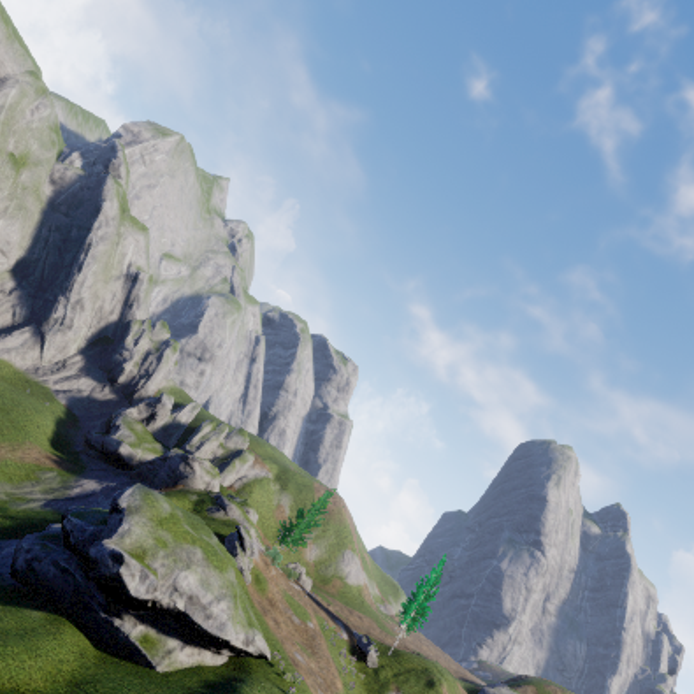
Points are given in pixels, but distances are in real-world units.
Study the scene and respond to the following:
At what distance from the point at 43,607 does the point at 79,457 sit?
3355 cm

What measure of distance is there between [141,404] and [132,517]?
38899 millimetres

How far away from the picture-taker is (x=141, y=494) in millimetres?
37939

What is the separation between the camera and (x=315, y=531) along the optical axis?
75.6 meters

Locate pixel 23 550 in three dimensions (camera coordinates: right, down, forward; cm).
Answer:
(-1958, 1219, 3792)

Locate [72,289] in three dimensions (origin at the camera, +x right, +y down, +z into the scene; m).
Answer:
(-37.07, -8.51, 80.47)

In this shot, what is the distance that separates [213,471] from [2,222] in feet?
158

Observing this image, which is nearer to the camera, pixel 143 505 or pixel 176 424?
pixel 143 505

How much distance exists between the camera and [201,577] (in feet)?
118

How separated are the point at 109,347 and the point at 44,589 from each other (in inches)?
2056

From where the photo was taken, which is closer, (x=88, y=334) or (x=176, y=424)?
(x=176, y=424)

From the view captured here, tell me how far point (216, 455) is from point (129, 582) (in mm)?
39616

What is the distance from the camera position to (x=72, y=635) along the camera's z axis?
3316 cm

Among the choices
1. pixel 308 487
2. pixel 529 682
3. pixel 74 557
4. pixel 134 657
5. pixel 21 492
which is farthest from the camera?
pixel 308 487

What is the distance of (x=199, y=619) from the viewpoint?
34857 millimetres

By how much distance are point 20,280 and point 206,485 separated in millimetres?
44433

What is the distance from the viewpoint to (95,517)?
38.8 meters

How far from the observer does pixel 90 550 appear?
1318 inches

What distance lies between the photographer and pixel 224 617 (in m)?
35.6

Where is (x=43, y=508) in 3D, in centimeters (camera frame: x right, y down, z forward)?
(-2578, 1346, 5261)

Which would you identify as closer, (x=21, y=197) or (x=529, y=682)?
(x=529, y=682)

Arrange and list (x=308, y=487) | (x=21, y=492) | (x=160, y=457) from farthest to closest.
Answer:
1. (x=308, y=487)
2. (x=160, y=457)
3. (x=21, y=492)

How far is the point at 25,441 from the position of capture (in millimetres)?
61687
